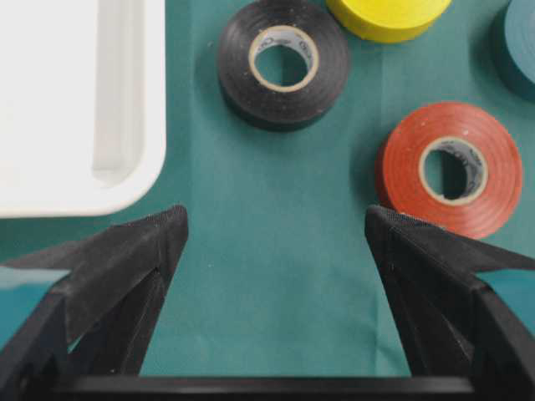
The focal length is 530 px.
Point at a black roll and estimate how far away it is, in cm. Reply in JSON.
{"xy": [294, 24], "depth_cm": 28.2}
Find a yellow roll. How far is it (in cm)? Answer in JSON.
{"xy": [383, 21], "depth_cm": 28.6}
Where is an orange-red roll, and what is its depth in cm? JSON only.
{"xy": [456, 129], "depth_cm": 27.9}
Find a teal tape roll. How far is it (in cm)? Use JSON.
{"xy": [513, 41], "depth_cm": 29.2}
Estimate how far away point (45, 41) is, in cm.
28.8
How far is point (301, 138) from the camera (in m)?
0.291
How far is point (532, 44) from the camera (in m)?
0.293
